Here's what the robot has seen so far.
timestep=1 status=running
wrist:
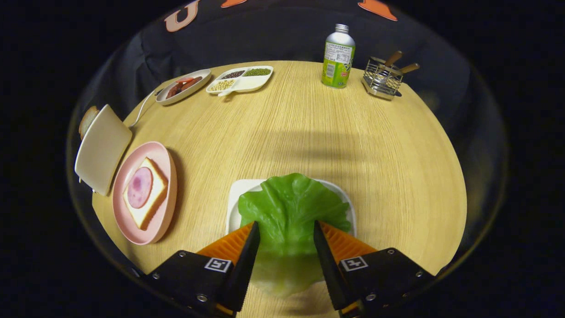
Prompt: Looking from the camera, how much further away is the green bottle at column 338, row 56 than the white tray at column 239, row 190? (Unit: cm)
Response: 3.5 centimetres farther.

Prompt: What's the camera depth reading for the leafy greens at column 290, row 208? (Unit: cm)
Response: That's 14.2 centimetres.

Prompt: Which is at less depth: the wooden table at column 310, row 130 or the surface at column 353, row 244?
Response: That's the surface at column 353, row 244.

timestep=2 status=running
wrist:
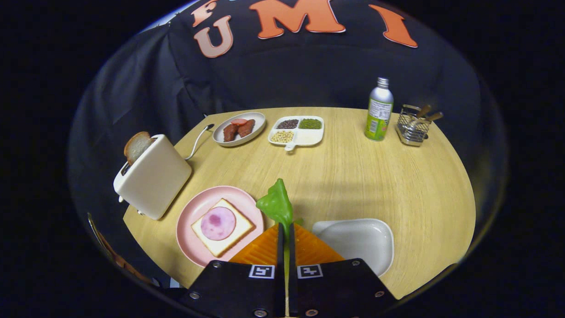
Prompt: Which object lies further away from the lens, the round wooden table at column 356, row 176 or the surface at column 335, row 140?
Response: the surface at column 335, row 140

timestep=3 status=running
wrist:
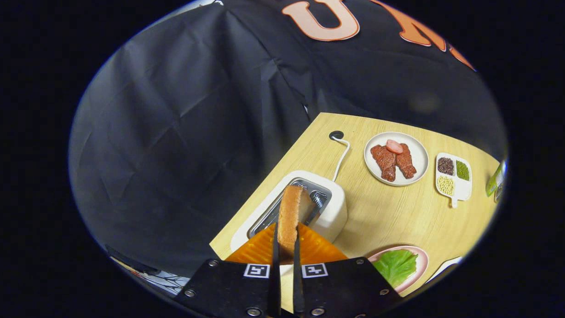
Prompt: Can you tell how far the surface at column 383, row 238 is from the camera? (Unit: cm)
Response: That's 23.9 centimetres.

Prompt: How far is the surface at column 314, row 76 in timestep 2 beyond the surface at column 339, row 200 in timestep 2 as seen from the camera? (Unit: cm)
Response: It's 28.4 centimetres farther away.

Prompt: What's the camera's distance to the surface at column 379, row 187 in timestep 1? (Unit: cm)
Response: Its depth is about 16.4 centimetres.

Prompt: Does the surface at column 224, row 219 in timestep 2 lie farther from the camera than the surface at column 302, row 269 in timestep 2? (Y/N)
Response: Y

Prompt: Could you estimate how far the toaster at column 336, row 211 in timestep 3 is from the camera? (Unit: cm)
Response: It's roughly 19.9 centimetres from the lens.

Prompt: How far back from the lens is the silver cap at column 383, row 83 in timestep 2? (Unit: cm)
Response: Roughly 24.1 centimetres.

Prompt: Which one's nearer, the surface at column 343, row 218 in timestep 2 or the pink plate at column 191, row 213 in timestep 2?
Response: The surface at column 343, row 218 in timestep 2 is the nearer one.

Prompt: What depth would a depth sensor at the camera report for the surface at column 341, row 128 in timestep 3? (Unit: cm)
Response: The surface at column 341, row 128 in timestep 3 sits about 55.8 centimetres away.

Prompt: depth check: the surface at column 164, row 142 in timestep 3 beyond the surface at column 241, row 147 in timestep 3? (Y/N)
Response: N

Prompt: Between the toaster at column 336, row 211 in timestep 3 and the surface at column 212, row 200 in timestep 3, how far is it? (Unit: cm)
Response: Roughly 80.8 centimetres in a straight line.

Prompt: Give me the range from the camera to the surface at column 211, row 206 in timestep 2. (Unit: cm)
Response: Roughly 28.7 centimetres.

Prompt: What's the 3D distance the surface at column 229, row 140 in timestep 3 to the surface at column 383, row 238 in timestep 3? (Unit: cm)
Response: Straight line: 85.6 centimetres.

